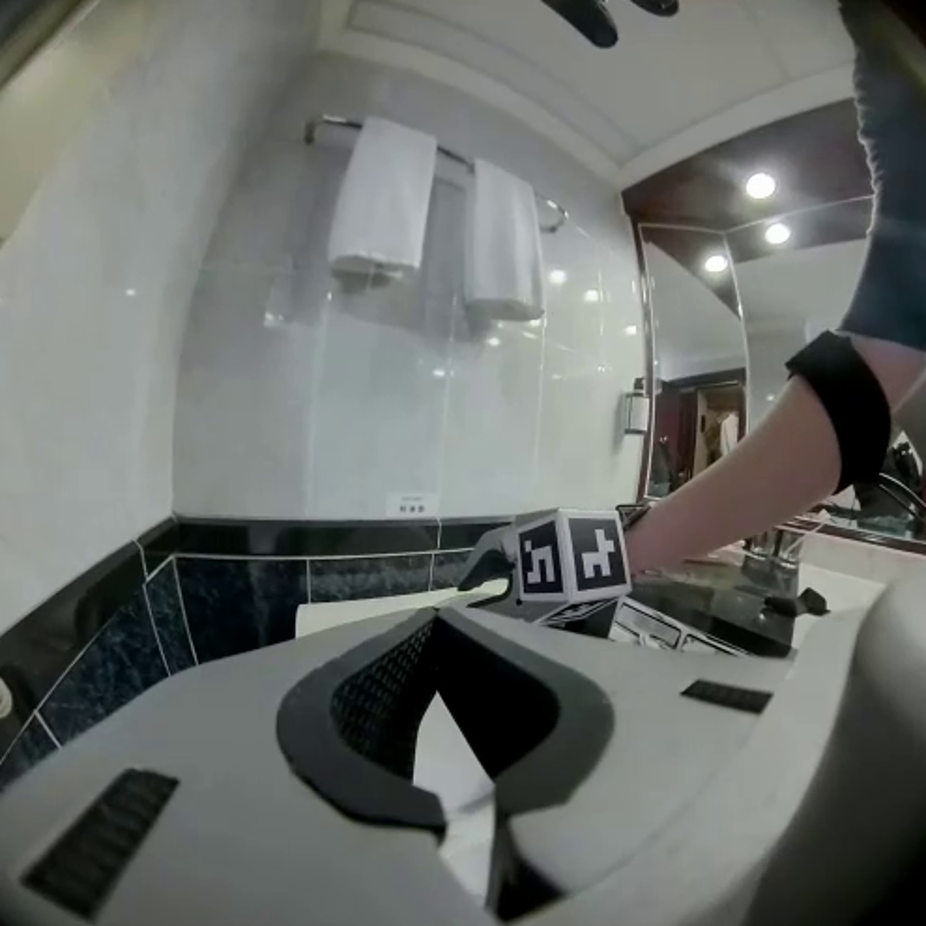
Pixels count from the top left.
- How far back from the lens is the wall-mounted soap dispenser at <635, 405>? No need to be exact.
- 0.69 metres
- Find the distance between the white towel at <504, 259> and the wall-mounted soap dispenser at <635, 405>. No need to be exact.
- 0.54 metres
